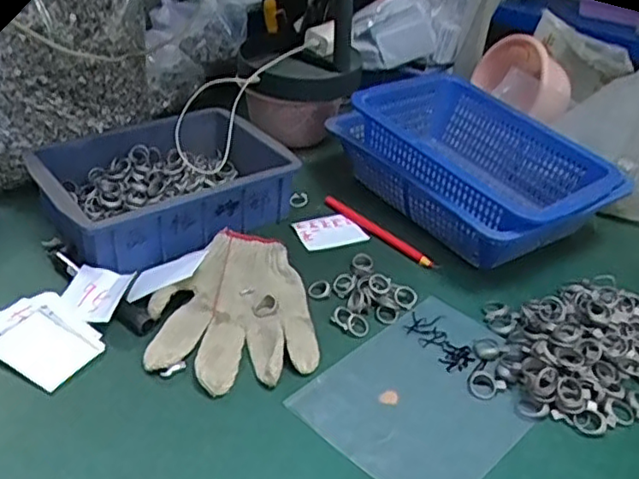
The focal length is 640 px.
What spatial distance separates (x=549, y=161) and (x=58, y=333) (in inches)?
22.82

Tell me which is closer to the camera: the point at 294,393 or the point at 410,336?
the point at 294,393

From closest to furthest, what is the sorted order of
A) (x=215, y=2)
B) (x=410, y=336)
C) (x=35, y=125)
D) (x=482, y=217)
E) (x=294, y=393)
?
1. (x=294, y=393)
2. (x=410, y=336)
3. (x=482, y=217)
4. (x=35, y=125)
5. (x=215, y=2)

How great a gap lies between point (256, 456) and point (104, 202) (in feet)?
1.15

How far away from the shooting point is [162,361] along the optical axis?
517mm

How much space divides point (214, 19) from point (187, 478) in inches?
31.06

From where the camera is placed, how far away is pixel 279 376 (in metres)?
0.51

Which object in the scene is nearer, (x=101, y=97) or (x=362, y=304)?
(x=362, y=304)

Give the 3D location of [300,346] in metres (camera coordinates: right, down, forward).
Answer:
(-0.016, 0.090, 0.535)

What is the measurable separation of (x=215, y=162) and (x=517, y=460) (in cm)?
49.8

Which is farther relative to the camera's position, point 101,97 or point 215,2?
point 215,2

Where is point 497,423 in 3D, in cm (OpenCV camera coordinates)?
(14.1, 14.6, 50.2)

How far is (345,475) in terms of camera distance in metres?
0.45

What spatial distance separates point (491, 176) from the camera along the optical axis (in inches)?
32.08

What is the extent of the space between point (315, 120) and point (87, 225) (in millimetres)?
380

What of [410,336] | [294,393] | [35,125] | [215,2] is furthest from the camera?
[215,2]

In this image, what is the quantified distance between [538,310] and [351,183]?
0.33m

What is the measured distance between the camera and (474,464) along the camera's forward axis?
462 mm

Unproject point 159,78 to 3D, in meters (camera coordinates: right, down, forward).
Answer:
(-0.239, -0.241, 0.950)

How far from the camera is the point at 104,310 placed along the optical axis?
1.827 ft

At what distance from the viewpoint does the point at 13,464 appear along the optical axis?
440mm

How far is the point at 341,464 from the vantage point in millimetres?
455

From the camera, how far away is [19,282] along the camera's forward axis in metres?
0.60
